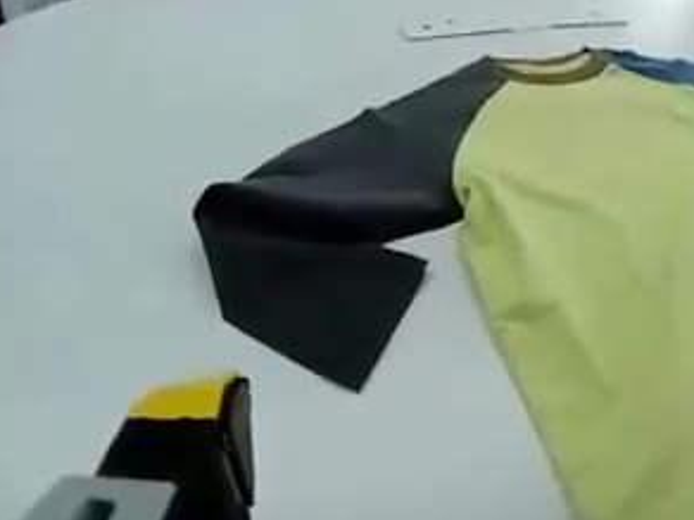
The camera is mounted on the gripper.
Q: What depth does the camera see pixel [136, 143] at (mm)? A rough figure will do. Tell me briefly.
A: Along the camera's viewing axis, pixel [136, 143] is 430 millimetres out.
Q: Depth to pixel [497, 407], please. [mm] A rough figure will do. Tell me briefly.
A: Seen from the camera, pixel [497, 407] lies at a depth of 219 millimetres.
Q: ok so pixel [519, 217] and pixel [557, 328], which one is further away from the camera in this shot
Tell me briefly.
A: Comparing pixel [557, 328] and pixel [519, 217], the more distant object is pixel [519, 217].
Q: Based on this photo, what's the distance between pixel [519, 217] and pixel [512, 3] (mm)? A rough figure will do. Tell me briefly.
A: Pixel [519, 217] and pixel [512, 3] sit about 435 millimetres from each other.
